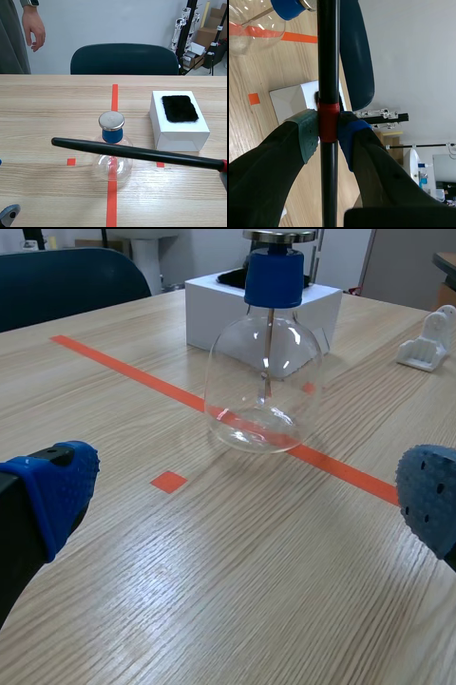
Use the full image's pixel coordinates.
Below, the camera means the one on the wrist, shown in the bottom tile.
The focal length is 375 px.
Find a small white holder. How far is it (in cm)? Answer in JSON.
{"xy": [424, 342], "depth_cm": 45.5}
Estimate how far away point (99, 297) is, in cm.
63.9
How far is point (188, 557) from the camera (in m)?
0.221
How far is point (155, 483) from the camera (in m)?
0.272
